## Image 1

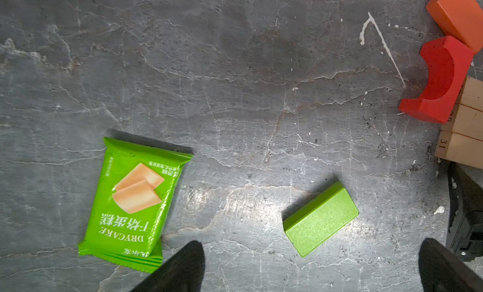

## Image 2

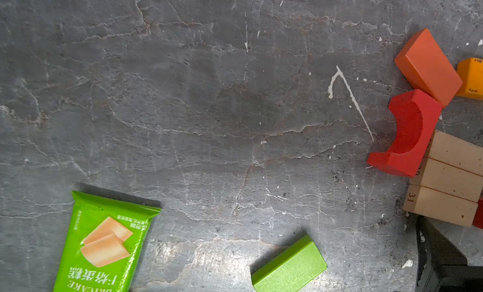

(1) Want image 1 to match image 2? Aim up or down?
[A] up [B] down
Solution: A
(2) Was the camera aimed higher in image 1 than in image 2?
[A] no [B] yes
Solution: A
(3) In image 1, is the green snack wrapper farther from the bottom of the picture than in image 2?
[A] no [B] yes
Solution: B
